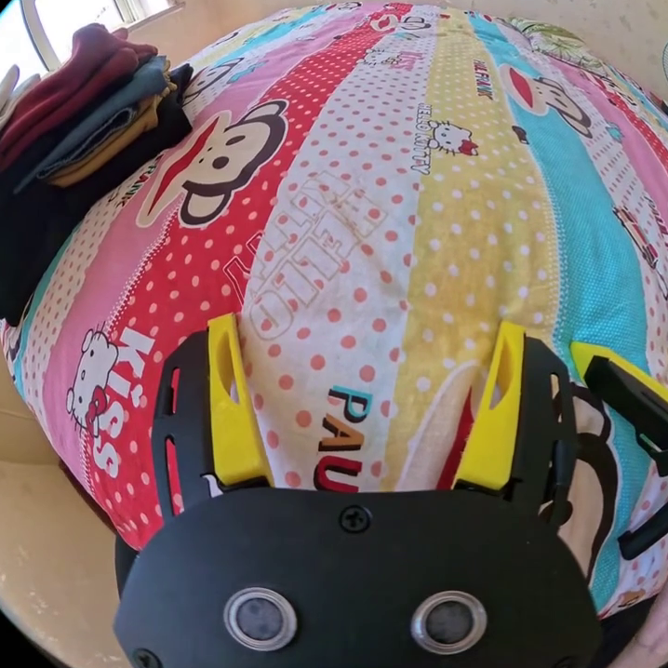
The distance from the camera to point <475, 134> is 7 inches.
Comparing how far point <440, 304> and point <361, 90> are from the camera, the nearer is point <440, 304>.
Of point <445, 298> and point <241, 192>, the more remote from the camera is point <241, 192>.
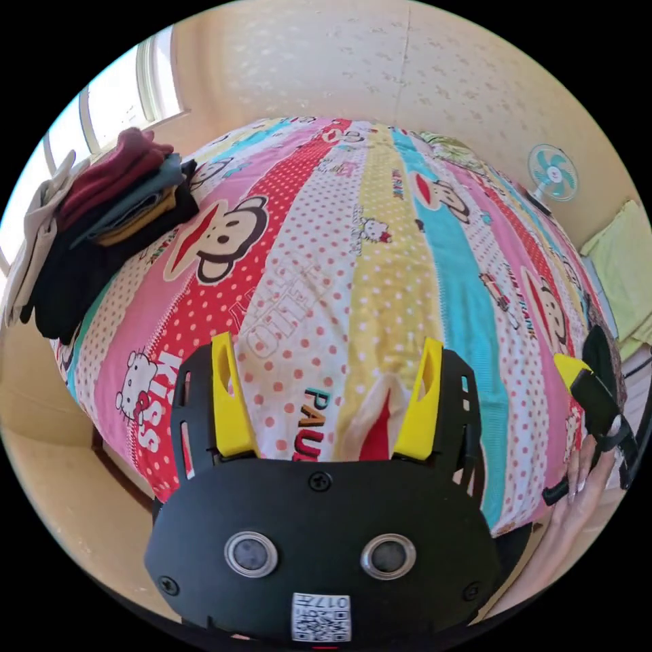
The distance from the camera to point <208, 325> is 7 inches.
